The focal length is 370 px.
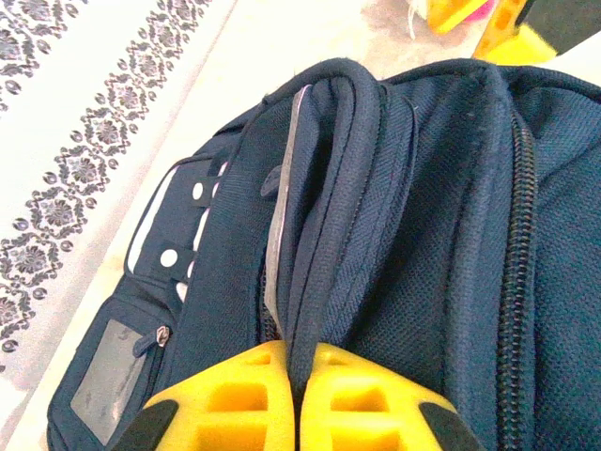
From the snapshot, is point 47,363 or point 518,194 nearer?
point 518,194

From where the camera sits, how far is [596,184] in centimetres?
9.3

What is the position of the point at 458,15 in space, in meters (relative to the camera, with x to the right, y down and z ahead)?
(0.117, -0.152, 0.260)

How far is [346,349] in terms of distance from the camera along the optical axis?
9.2 cm

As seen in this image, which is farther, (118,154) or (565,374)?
(118,154)

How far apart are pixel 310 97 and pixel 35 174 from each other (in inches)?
16.01

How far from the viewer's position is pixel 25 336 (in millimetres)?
406

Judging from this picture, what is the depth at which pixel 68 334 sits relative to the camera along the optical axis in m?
0.427

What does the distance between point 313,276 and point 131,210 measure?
1.538 ft

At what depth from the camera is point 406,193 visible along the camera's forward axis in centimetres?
9.9

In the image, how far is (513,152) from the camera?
93mm

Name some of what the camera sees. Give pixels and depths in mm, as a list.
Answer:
- backpack (405,189): 98 mm

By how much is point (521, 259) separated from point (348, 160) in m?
0.046

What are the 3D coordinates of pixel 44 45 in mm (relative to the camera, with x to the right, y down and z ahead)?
(-273, -200, 399)

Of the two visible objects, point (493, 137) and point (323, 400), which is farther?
point (493, 137)

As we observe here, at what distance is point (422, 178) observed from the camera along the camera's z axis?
100 mm

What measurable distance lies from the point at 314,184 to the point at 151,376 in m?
0.260

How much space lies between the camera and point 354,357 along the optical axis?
82 millimetres
